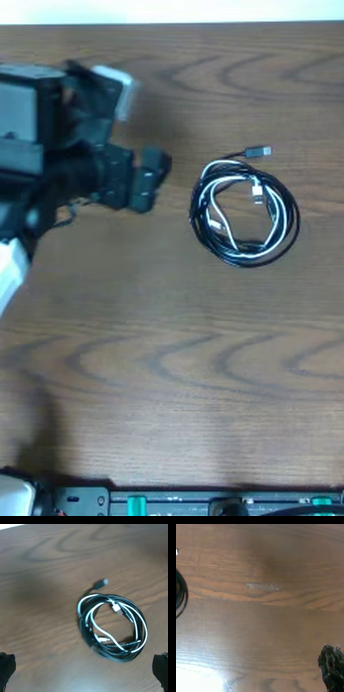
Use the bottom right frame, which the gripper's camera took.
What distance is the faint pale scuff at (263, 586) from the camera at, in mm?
394 millimetres
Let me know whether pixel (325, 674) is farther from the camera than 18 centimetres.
no
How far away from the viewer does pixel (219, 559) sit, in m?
0.376 metres
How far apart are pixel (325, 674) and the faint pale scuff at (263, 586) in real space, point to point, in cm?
31.4 centimetres
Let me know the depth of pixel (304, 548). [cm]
42.5 centimetres
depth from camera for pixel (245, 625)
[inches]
14.8 inches
